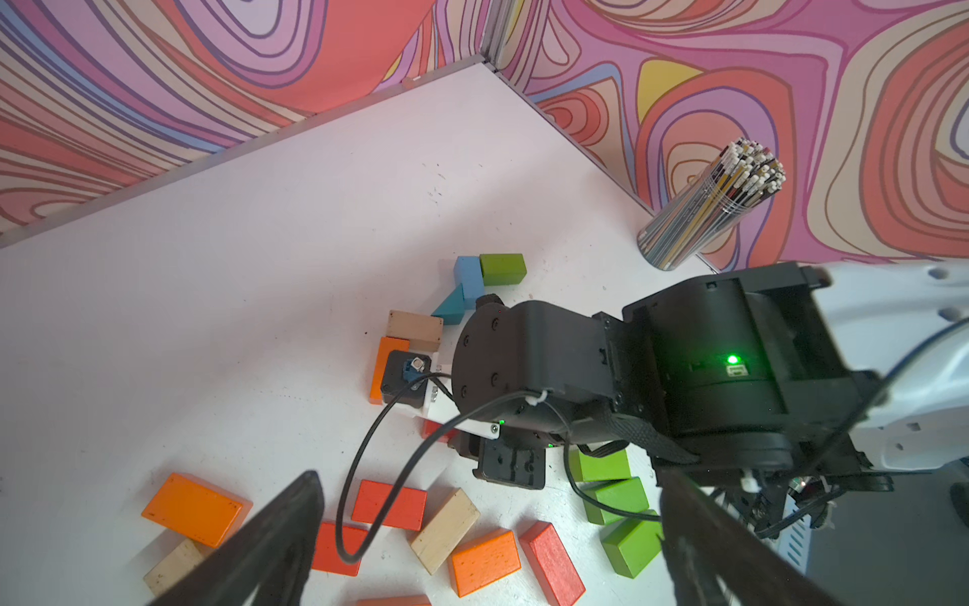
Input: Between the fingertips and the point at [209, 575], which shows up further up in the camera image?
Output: The fingertips are further up in the camera image.
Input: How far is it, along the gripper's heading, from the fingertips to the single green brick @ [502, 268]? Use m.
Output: Around 0.342 meters forward.
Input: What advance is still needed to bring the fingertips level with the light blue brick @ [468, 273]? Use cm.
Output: The light blue brick @ [468, 273]: 32.3 centimeters.
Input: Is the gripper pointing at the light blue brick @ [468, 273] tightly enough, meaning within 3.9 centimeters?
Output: No.
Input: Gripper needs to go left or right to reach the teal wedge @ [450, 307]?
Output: It's left for the teal wedge @ [450, 307].
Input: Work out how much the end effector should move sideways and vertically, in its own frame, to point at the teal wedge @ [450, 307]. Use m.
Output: The alignment correction needed for the teal wedge @ [450, 307] in the gripper frame is 0.041 meters left and 0.099 meters down.
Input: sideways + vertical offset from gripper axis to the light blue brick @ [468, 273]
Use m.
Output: To center the light blue brick @ [468, 273] on the tool axis, the gripper moves 0.022 meters left and 0.076 meters down.
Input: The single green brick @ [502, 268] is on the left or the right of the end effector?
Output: Right, I think.
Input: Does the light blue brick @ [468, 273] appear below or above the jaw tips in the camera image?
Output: The light blue brick @ [468, 273] appears above the jaw tips in the camera image.
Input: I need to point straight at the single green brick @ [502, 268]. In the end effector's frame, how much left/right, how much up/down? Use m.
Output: The gripper should go 0.022 meters right and 0.078 meters down.
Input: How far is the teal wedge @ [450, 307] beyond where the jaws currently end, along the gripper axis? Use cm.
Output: 28.4 centimeters or so.
